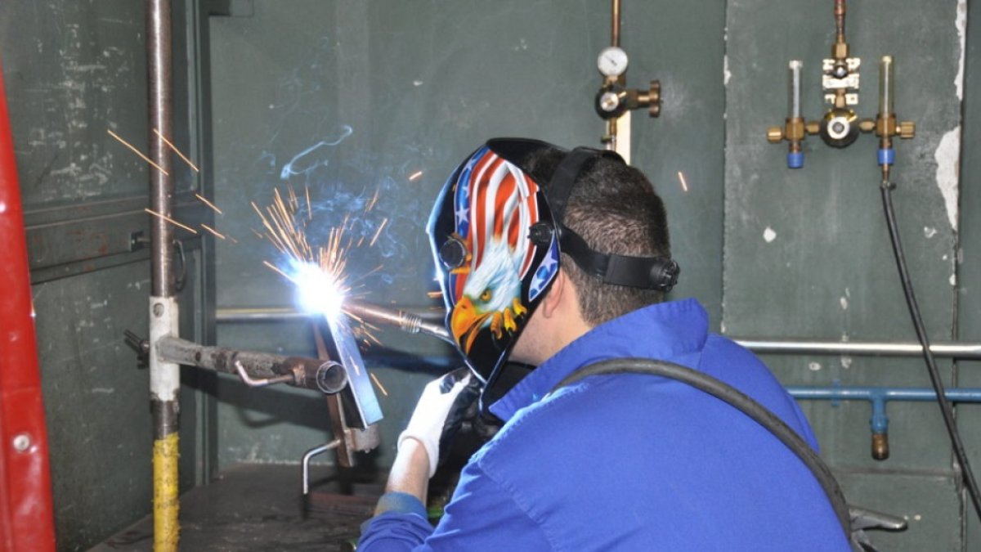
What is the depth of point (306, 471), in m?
1.847
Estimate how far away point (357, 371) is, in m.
1.911
